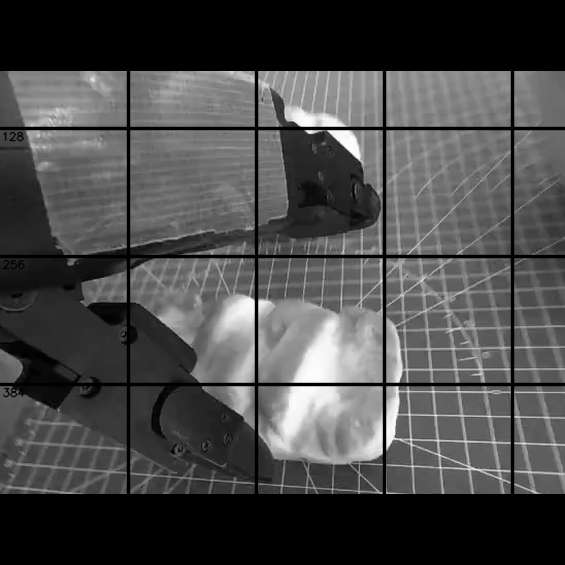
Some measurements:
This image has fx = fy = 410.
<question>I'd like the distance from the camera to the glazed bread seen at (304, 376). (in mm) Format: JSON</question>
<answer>{"value_mm": 128}</answer>
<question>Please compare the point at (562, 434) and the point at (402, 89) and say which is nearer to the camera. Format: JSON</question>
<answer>{"value": "point at (562, 434)"}</answer>
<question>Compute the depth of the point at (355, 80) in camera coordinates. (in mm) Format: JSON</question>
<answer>{"value_mm": 328}</answer>
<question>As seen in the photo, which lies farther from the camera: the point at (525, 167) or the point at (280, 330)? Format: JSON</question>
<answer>{"value": "point at (525, 167)"}</answer>
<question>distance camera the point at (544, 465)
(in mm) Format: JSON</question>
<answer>{"value_mm": 134}</answer>
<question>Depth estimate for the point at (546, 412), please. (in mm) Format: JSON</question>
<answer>{"value_mm": 144}</answer>
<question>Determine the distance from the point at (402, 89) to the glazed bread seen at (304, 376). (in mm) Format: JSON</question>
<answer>{"value_mm": 261}</answer>
